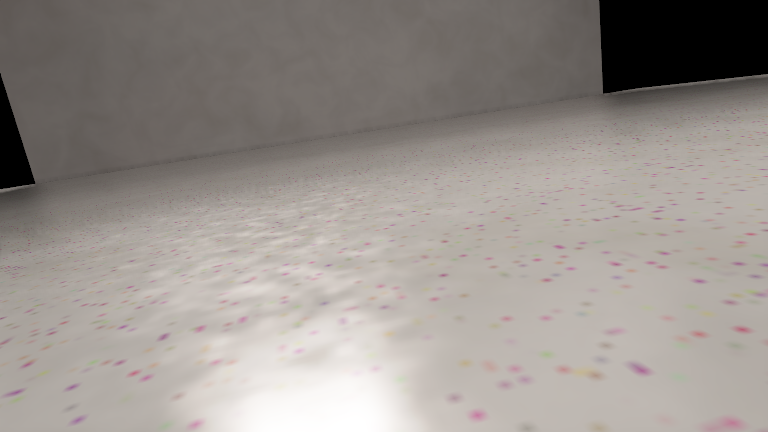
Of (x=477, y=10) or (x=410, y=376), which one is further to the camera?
(x=477, y=10)

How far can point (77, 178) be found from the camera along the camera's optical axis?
4.71 meters

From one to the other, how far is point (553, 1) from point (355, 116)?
2831mm

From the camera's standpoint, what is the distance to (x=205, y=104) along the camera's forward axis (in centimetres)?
508.7

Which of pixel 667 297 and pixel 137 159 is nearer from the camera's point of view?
pixel 667 297

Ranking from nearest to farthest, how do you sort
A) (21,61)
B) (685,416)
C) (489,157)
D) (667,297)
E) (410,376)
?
(685,416)
(410,376)
(667,297)
(489,157)
(21,61)

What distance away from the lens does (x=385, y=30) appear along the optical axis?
17.421 feet

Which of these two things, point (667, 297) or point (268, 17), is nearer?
point (667, 297)

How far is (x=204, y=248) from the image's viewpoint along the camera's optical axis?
0.84 meters

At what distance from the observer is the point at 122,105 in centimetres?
493.0

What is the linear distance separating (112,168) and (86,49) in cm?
124.4

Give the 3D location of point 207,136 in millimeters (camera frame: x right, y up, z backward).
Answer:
(-1985, 894, -5154)

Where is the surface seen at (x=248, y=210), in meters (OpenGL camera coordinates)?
(-0.351, 0.014, -1.186)

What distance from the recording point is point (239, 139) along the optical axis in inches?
205.75

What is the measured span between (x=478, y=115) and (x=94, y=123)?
418.6 centimetres

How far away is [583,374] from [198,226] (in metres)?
0.95

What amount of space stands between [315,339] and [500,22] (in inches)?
231.27

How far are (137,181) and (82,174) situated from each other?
2.70 meters

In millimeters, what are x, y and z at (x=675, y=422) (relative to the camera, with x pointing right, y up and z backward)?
(165, -117, -260)

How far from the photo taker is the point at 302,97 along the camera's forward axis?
17.298 feet

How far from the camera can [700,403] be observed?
0.890 ft

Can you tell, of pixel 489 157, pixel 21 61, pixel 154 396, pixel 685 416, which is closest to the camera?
pixel 685 416

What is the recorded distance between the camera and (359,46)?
5.29m
